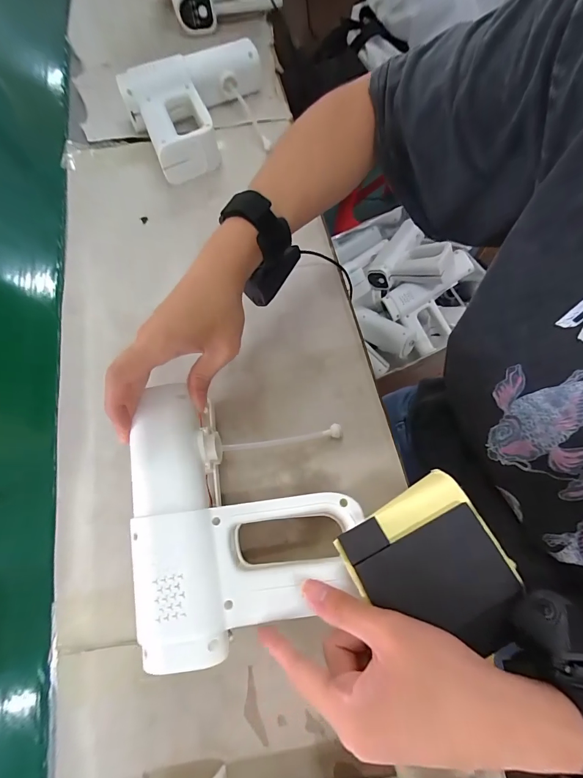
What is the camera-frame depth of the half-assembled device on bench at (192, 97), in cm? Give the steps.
Edge pixels: (125, 107), (261, 65)
Actual size parallel to the image plane ≈ 20.1 cm
Apparent size = sqrt((261 - 125)^2 + (107 - 65)^2) = 142 px
Focal length ≈ 350 px
Distance from the camera = focal length * actual size / apparent size = 350 * 20.1 / 142 = 49.5 cm
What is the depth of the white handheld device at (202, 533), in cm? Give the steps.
Edge pixels: (182, 384), (182, 673)
Actual size parallel to the image plane ≈ 24.4 cm
Apparent size = 673 - 384 = 289 px
Distance from the camera = focal length * actual size / apparent size = 350 * 24.4 / 289 = 29.6 cm
